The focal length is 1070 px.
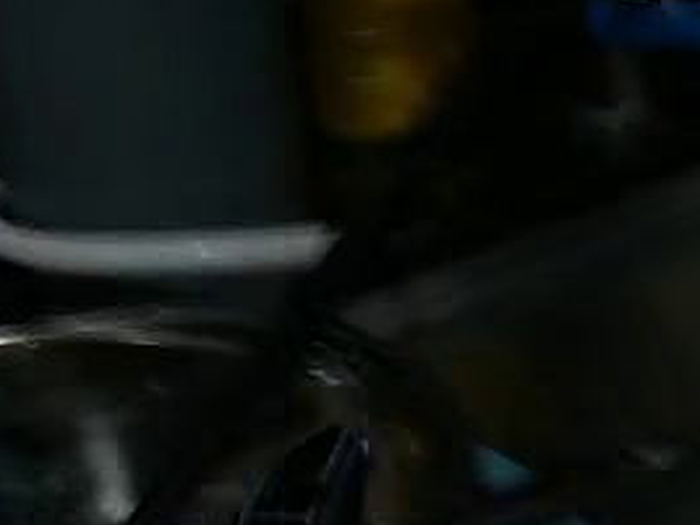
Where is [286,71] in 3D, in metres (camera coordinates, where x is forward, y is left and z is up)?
(0.389, 0.022, 0.068)

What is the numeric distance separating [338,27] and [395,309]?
0.410ft

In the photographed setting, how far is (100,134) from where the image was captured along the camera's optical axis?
0.353 m

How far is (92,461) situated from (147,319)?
3.5cm

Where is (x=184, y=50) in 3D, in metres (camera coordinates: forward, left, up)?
(0.351, 0.052, 0.068)

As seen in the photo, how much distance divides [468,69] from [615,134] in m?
0.082

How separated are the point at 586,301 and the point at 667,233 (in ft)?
0.182

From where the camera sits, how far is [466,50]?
0.495 metres

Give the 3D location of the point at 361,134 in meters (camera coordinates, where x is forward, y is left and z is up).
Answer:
(0.485, -0.006, 0.058)

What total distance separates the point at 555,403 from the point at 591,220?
0.085 m

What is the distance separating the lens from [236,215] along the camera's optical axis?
1.237 ft

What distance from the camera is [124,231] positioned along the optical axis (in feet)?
1.192

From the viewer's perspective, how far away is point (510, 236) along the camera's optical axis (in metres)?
0.459

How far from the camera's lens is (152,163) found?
358mm

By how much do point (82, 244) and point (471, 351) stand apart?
166 mm

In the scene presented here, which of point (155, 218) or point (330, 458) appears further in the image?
point (155, 218)

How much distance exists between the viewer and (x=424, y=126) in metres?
0.493

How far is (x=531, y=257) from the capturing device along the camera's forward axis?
1.497 ft

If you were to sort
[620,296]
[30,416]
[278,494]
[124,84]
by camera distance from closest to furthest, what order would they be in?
[278,494] → [30,416] → [124,84] → [620,296]

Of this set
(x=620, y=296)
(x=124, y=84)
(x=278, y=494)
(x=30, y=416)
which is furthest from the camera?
(x=620, y=296)

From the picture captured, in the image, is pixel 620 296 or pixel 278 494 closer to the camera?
pixel 278 494

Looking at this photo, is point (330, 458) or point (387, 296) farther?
point (387, 296)

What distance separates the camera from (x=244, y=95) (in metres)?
0.369
